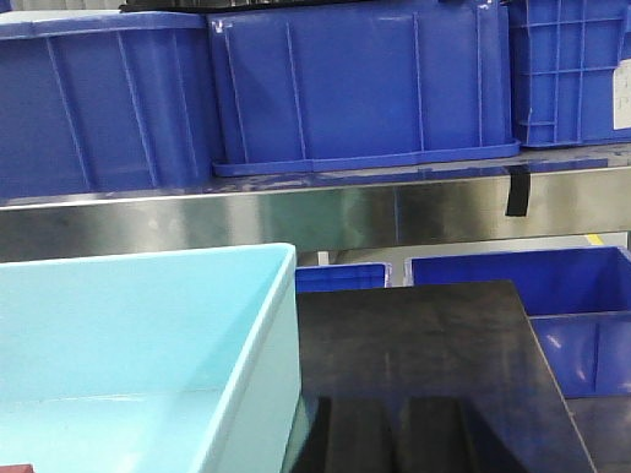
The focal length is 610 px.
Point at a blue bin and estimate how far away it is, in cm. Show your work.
Pixel: (385, 82)
Opposite edges: (219, 96), (508, 73)
Span in pixels = sqrt((508 - 219)^2 + (96 - 73)^2) = 290 px
Actual span ≈ 32.7 cm
Depth = focal length * actual span / span in pixels = 610 * 32.7 / 290 = 68.8 cm
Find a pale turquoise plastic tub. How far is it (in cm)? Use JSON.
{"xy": [151, 364], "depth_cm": 41.5}
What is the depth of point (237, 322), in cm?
40.4
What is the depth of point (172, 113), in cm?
60.4
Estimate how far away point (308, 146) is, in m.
0.706
